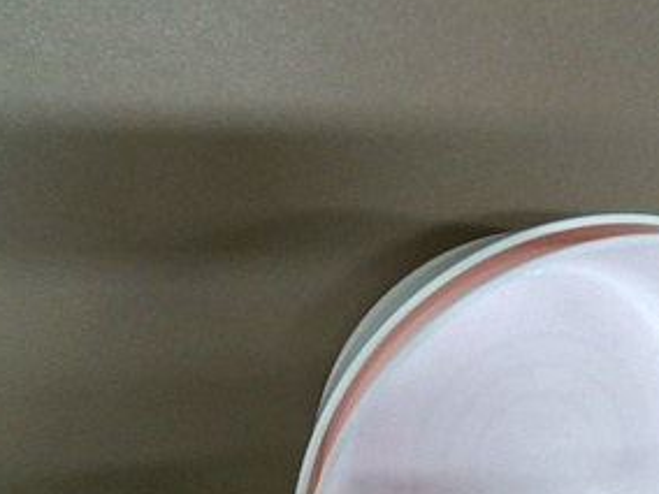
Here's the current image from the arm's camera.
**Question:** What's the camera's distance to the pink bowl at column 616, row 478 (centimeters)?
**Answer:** 20.0 centimeters

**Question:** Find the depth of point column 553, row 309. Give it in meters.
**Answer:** 0.191 meters

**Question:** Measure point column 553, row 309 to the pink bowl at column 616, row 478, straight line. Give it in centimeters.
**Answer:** 4.3 centimeters

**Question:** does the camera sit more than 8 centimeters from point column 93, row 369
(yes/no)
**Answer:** yes

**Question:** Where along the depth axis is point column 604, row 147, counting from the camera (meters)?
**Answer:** 0.198 meters

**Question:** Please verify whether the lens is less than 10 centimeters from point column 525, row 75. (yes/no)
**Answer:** no

